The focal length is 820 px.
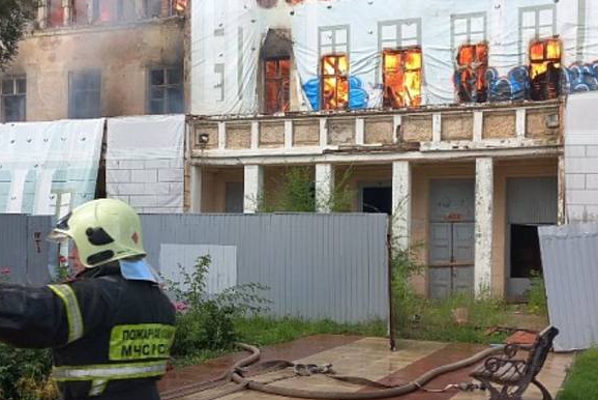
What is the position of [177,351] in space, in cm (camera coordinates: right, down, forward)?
(-168, 209, 1123)

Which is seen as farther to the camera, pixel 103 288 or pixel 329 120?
pixel 329 120

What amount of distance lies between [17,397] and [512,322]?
11.4 metres

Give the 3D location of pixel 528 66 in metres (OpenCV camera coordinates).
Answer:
(6.10, -3.53, 22.47)

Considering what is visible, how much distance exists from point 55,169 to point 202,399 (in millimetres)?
17687

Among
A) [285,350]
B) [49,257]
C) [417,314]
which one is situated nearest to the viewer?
[285,350]

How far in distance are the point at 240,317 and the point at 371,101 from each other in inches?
428

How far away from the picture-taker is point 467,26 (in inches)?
911

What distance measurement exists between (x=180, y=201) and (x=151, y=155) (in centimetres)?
160

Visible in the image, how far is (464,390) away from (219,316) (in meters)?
4.15

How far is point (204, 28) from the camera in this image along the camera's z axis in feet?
85.0

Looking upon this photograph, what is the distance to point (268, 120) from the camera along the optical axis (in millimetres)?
23858

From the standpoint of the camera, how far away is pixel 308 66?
80.9 ft

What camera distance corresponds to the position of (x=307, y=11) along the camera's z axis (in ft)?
81.3

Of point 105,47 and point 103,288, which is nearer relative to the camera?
point 103,288

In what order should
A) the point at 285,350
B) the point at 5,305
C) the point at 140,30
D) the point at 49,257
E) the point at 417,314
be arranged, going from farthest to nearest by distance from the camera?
the point at 140,30 > the point at 49,257 > the point at 417,314 > the point at 285,350 > the point at 5,305

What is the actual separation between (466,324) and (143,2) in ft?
55.7

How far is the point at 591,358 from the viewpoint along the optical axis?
39.2ft

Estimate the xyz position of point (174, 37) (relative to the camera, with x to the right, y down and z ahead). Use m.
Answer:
(-4.05, -5.24, 26.78)

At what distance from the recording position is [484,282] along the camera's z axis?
21.8 metres

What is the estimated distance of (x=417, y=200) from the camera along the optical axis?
78.2 ft

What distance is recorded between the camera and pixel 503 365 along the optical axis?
856cm

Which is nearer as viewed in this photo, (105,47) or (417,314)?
(417,314)
